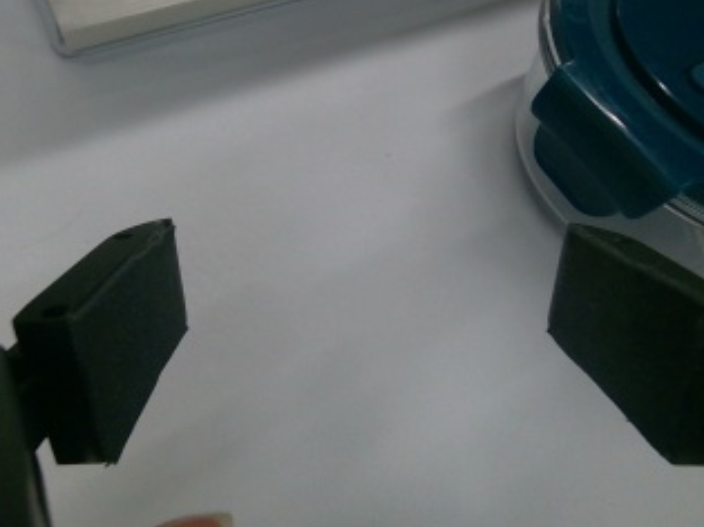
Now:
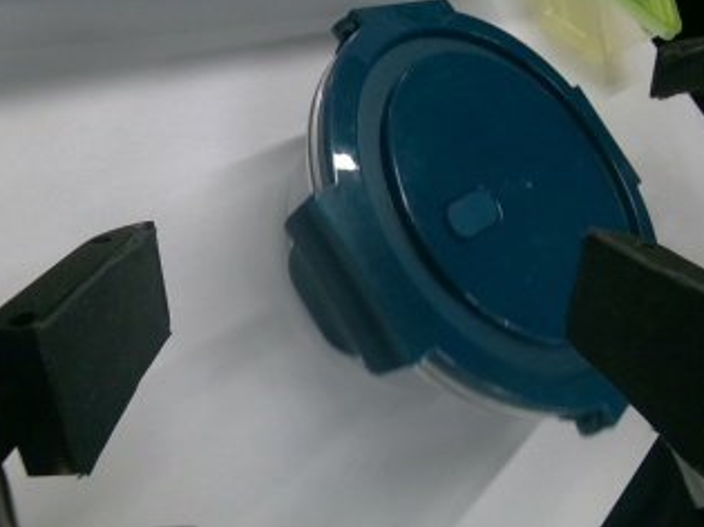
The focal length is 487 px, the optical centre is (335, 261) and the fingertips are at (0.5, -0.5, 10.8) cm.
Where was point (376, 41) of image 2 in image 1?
out of view
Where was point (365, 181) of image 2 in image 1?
[603, 55]
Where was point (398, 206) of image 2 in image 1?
[640, 74]
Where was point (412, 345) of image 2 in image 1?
[675, 179]
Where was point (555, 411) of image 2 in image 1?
out of view
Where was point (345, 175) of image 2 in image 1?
[583, 50]
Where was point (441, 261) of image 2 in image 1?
[694, 112]
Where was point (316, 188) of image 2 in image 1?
[557, 66]
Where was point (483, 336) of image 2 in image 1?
out of view
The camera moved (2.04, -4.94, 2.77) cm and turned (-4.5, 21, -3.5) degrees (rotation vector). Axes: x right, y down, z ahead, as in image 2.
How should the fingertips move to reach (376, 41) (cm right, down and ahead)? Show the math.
In image 1: out of view, so can't triangulate
Estimated depth ≈ 15.4 cm
Right of the camera = (x - centre x) × depth / focal length = (376 - 335) × 15.4 / 487 = 1.3 cm
Down from the camera = (y - centre y) × depth / focal length = (41 - 261) × 15.4 / 487 = -7.0 cm
From the fingertips = (right, down, depth) - fingertips = (1.3, -7.0, 15.4) - (0.5, -0.5, 10.8) = (0.8, -6.5, 4.6) cm
Between the fingers? no
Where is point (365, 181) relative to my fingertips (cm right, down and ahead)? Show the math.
In image 1: (603, 55)
Lens distortion: small
With the camera's turn undone = (603, 55) rotated by (4.5, -21, 3.5) degrees = (418, 47)
Parallax in y = 47 - 181 = -134 px
Pixels from centre = 47 - 261 = -214 px
Depth = (focal length × move down - pixels from centre × move ahead) / parallax = (487 × (-4.94) - (-214) × 2.77) / (-134) = (-2405.78 - (-592.78)) / (-134) = -1813 / (-134) = 13.5 cm
Right of the camera = (x - centre x) × depth / focal length = (365 - 335) × 13.5 / 487 = 0.8 cm
Down from the camera = (y - centre y) × depth / focal length = (181 - 261) × 13.5 / 487 = -2.2 cm
From the fingertips = (right, down, depth) - fingertips = (0.8, -2.2, 13.5) - (0.5, -0.5, 10.8) = (0.3, -1.7, 2.7) cm
Between the fingers? no
